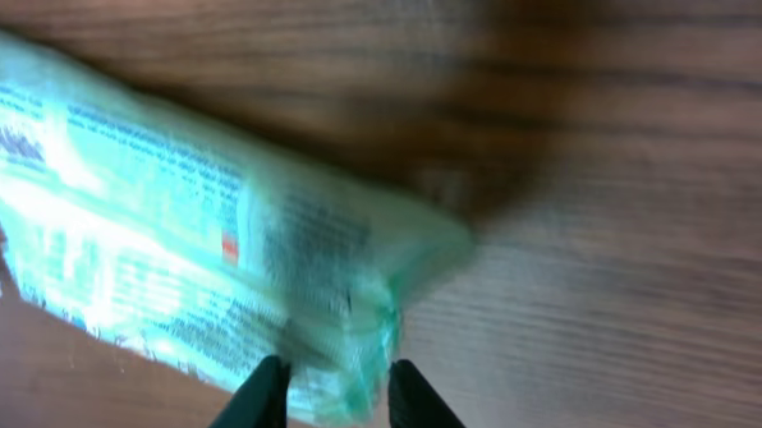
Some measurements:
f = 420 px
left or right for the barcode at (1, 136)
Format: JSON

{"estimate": "left"}

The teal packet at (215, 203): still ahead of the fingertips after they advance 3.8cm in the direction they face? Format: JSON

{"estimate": false}

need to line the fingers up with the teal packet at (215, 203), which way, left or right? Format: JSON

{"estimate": "left"}

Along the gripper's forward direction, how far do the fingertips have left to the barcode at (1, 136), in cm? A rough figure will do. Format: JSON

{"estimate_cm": 3}

